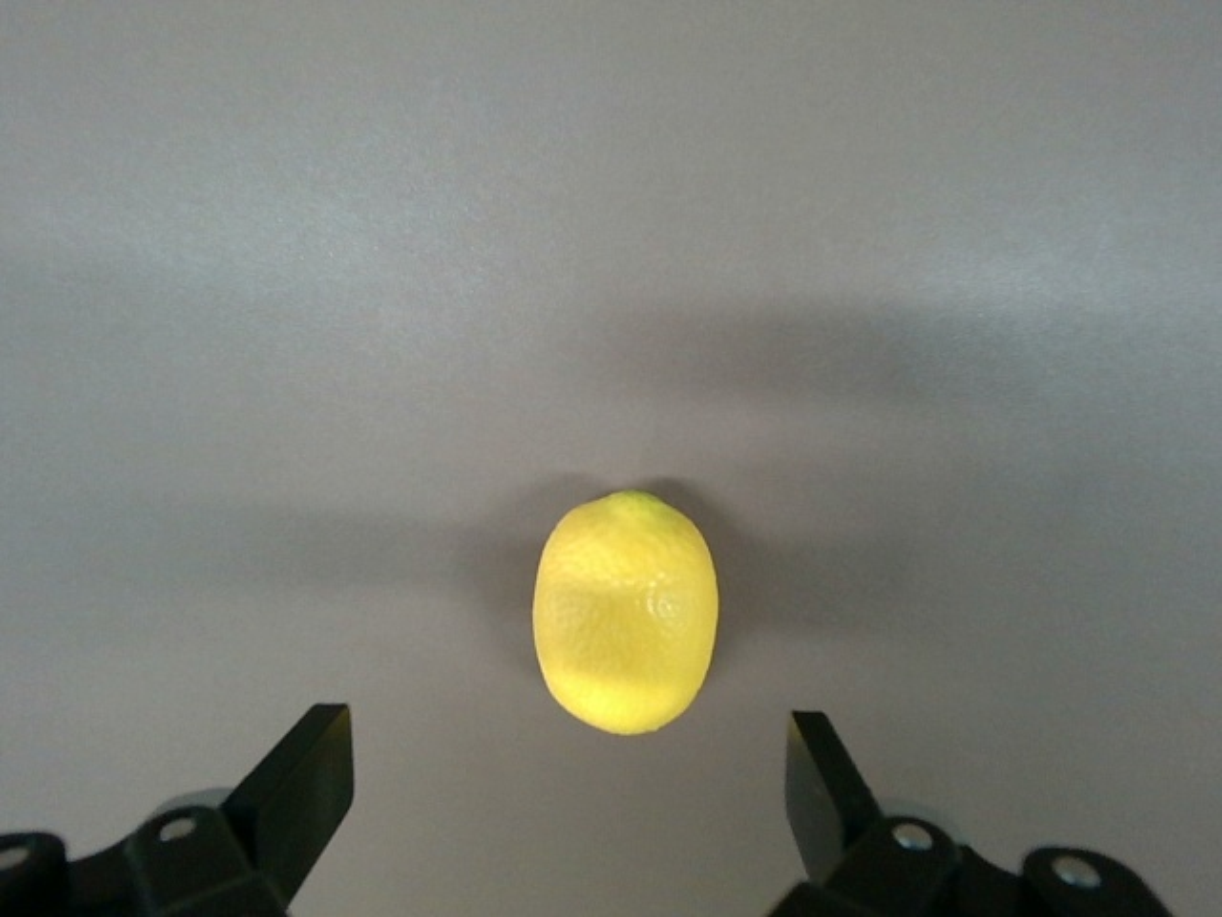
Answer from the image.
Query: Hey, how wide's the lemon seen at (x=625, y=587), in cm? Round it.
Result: 6
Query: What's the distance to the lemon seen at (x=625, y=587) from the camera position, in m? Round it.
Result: 0.23
